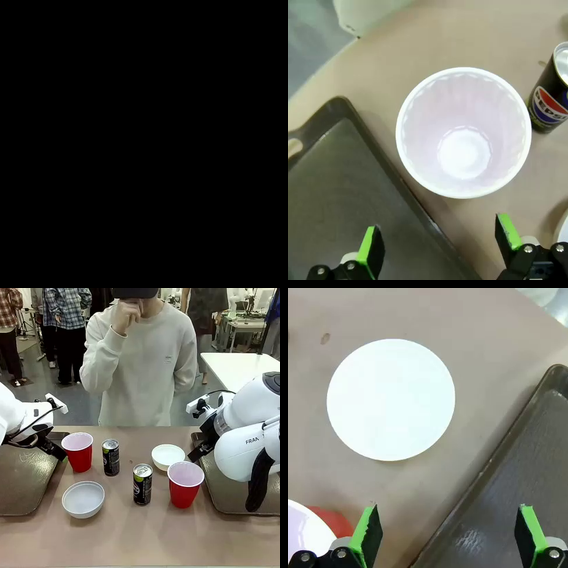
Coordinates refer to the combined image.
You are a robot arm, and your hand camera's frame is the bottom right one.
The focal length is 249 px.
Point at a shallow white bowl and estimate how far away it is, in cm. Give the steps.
Position in the image: (391, 399)
Edge pixels: (326, 399), (455, 399)
Span in the image = 455 - 326 = 129 px
Real span ≈ 11.5 cm
Distance from the camera = focal length · real span / span in the image = 249 · 11.5 / 129 = 22.2 cm
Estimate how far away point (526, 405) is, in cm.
25.9
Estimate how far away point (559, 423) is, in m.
0.282
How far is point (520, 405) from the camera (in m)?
0.281
